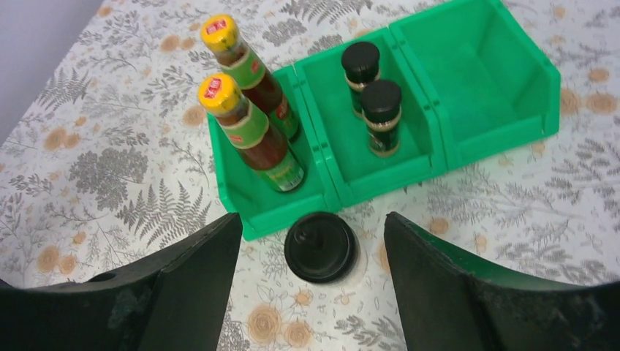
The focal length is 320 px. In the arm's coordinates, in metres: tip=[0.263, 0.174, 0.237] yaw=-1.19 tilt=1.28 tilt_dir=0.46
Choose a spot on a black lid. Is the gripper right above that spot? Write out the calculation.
Black lid: pixel (322, 241)
Where the gripper would land: (350, 256)
Gap right in the image ≈ -0.022 m
Gap up in the image ≈ 0.012 m
Image right, in the arm's axes = (cos(yaw), sin(yaw)) = (cos(-1.19), sin(-1.19)) = (0.372, -0.928)
Image up, in the arm's axes = (-sin(yaw), cos(yaw)) = (0.928, 0.372)
Move = gap right × image right + gap up × image up = -0.022 × (0.372, -0.928) + 0.012 × (0.928, 0.372) = (0.003, 0.025) m
Goal = tip + move = (0.263, 0.174) + (0.003, 0.025) = (0.266, 0.199) m
Distance to move = √(0.003² + 0.025²) = 0.025 m
Lined up (within 0.02 m)? 0.025 ≥ 0.02, so no
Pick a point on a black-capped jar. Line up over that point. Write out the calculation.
Black-capped jar: pixel (382, 95)
Where the gripper would land: (350, 256)
Gap right in the image ≈ 0.038 m
Gap up in the image ≈ 0.152 m
Image right, in the arm's axes = (cos(yaw), sin(yaw)) = (cos(-1.19), sin(-1.19)) = (0.372, -0.928)
Image up, in the arm's axes = (-sin(yaw), cos(yaw)) = (0.928, 0.372)
Move = gap right × image right + gap up × image up = 0.038 × (0.372, -0.928) + 0.152 × (0.928, 0.372) = (0.155, 0.021) m
Goal = tip + move = (0.263, 0.174) + (0.155, 0.021) = (0.418, 0.195) m
Distance to move = √(0.155² + 0.021²) = 0.156 m
Lined up already (within 0.02 m)? 0.156 ≥ 0.02, so no
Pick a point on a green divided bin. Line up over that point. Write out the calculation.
Green divided bin: pixel (487, 76)
Where the gripper would land: (350, 256)
Gap right in the image ≈ 0.172 m
Gap up in the image ≈ 0.234 m
Image right, in the arm's axes = (cos(yaw), sin(yaw)) = (cos(-1.19), sin(-1.19)) = (0.372, -0.928)
Image up, in the arm's axes = (-sin(yaw), cos(yaw)) = (0.928, 0.372)
Move = gap right × image right + gap up × image up = 0.172 × (0.372, -0.928) + 0.234 × (0.928, 0.372) = (0.281, -0.073) m
Goal = tip + move = (0.263, 0.174) + (0.281, -0.073) = (0.544, 0.101) m
Distance to move = √(0.281² + (-0.073)²) = 0.290 m
Lined up already (within 0.02 m)? 0.290 ≥ 0.02, so no
